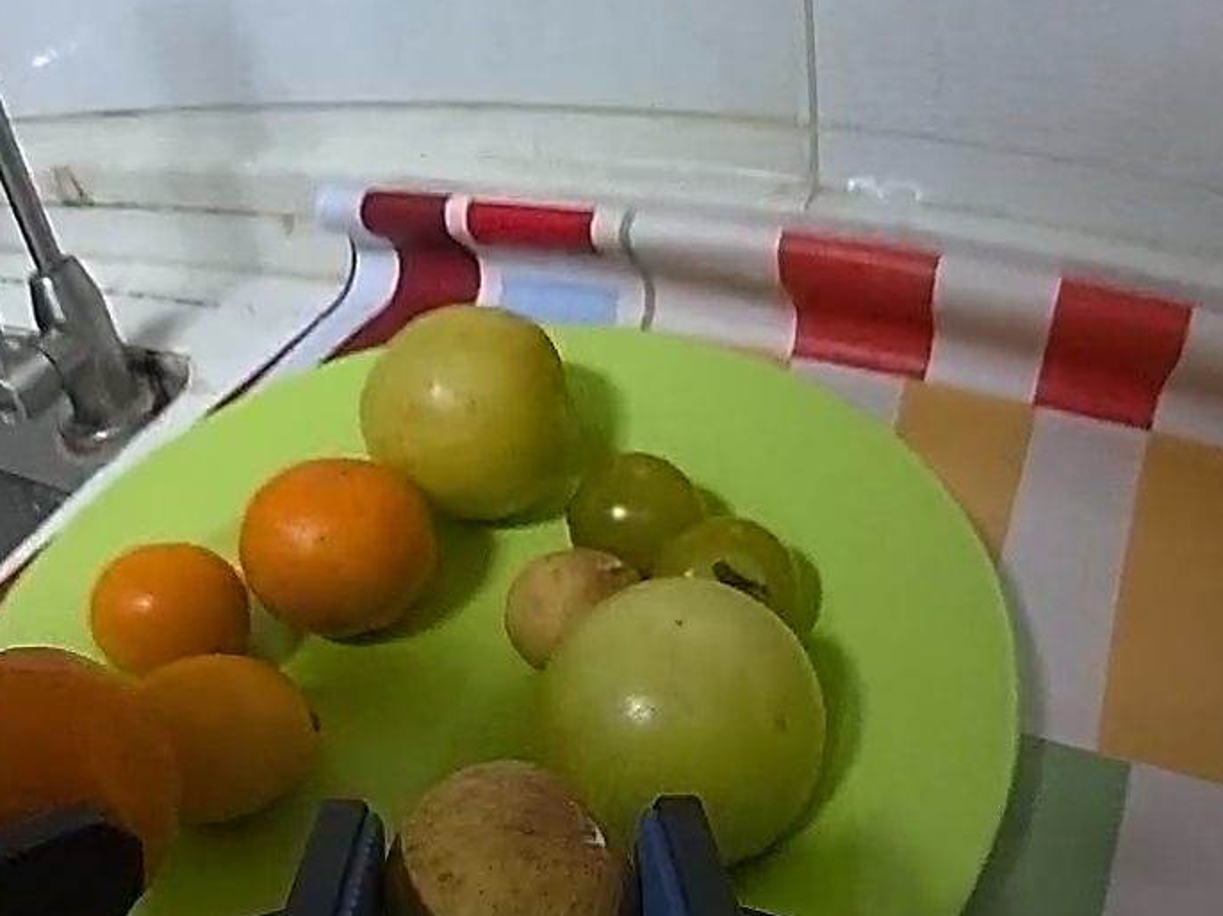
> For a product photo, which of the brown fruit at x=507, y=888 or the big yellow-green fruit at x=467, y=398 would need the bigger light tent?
the big yellow-green fruit
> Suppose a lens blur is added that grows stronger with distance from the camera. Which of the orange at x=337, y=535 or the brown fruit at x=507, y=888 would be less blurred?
the brown fruit
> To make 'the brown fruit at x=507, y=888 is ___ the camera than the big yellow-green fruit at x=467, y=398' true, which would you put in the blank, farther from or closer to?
closer to
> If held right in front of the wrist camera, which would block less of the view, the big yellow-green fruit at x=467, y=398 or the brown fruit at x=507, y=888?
the brown fruit
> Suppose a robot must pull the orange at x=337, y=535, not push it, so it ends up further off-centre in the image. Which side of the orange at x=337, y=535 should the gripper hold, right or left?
left
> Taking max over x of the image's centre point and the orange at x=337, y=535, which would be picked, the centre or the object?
the centre
